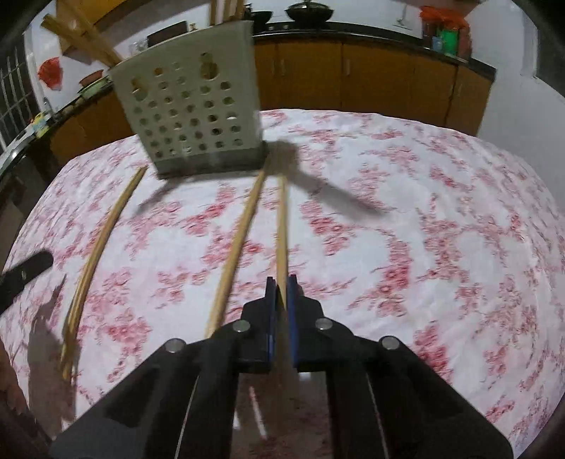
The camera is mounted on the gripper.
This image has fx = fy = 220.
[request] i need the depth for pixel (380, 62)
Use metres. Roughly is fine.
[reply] 0.89
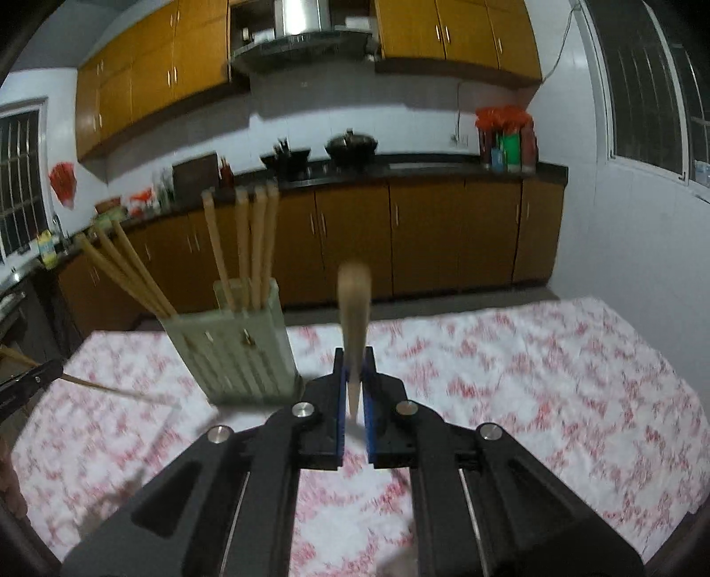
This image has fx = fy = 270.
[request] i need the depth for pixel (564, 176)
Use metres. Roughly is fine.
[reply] 1.23
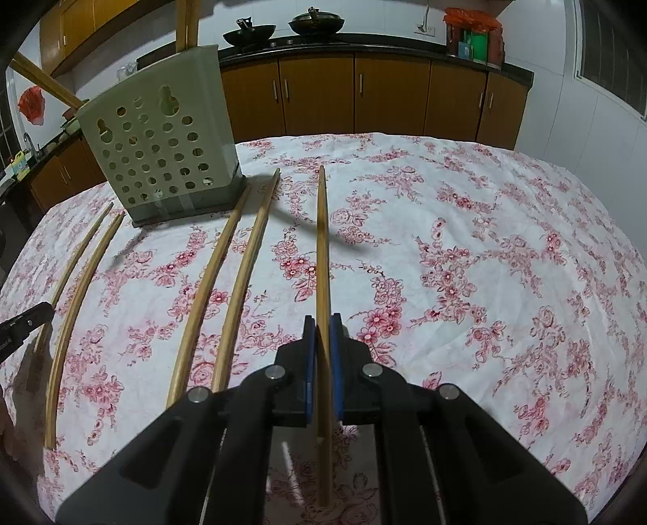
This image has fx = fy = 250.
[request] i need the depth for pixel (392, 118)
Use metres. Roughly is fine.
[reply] 1.17
